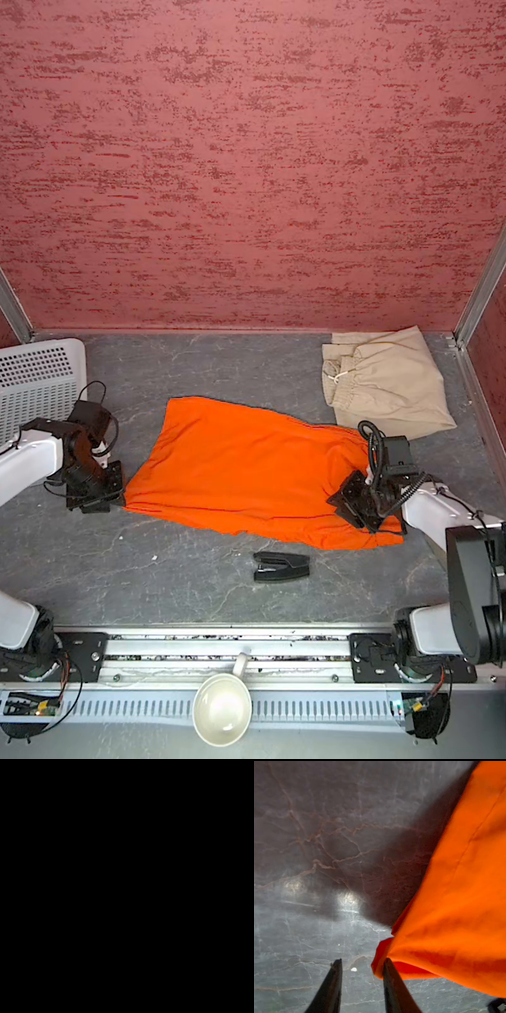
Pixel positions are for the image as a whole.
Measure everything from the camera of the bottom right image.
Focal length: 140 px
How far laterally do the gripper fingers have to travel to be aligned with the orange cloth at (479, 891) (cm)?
Right 9.2 cm.

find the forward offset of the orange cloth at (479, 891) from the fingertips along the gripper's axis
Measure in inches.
About 1.3 in.

